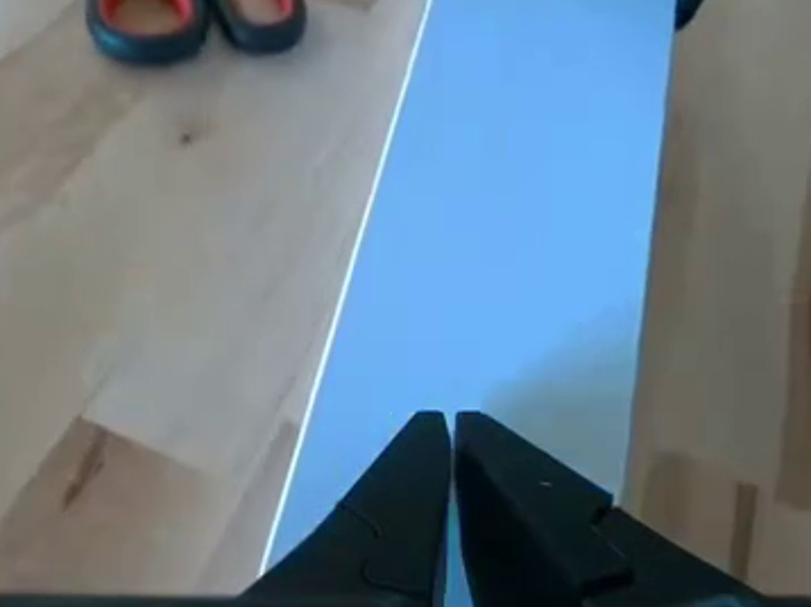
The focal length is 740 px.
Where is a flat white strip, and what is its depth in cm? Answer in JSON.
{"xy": [540, 200], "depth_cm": 12.6}
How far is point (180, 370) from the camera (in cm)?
18.2
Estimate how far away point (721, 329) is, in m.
0.213
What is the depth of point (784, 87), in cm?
28.4
